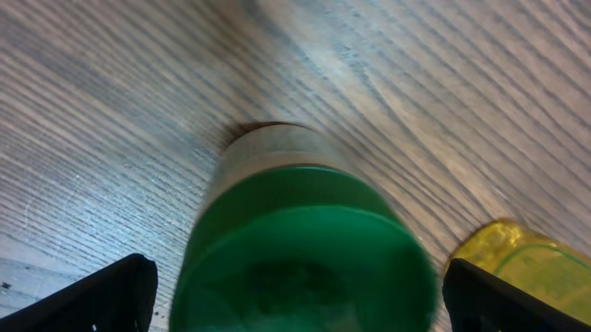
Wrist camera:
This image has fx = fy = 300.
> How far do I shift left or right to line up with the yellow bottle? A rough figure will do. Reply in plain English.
Just about 5 inches to the right.
